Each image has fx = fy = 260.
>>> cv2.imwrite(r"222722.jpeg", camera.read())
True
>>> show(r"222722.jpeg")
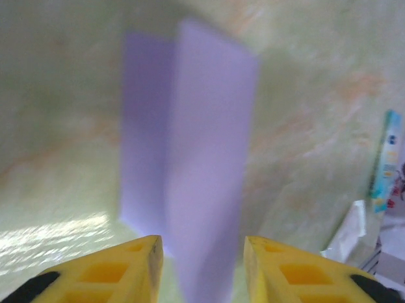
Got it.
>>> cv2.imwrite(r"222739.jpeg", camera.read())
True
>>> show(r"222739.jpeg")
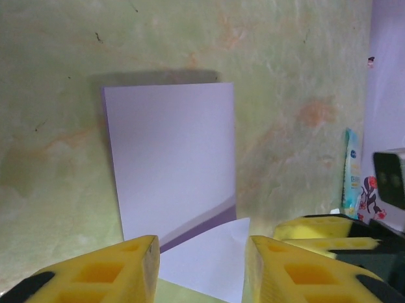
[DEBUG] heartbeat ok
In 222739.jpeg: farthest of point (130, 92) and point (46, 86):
point (130, 92)
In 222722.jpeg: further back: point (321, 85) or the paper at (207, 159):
point (321, 85)
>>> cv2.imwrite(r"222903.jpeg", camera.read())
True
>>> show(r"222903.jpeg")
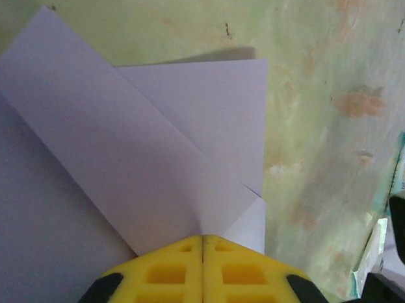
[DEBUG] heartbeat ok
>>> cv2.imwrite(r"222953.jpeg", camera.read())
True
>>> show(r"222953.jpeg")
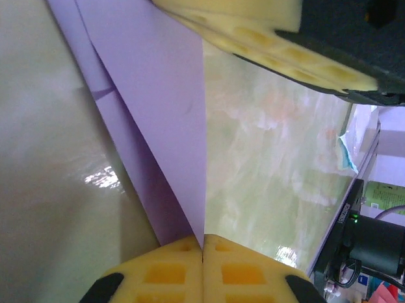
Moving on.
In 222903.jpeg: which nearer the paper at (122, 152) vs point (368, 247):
the paper at (122, 152)
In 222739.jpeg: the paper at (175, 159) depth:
167 mm
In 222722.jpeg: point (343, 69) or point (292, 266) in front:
point (292, 266)
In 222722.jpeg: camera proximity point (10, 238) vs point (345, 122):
point (10, 238)
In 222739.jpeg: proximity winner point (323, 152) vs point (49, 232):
point (49, 232)
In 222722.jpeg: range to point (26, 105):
103 mm
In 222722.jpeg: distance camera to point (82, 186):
125 mm
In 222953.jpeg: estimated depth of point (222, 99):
98 mm
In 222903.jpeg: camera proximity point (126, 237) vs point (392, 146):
point (126, 237)
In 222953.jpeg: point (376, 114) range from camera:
471 mm
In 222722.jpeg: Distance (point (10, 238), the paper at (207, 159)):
114 mm
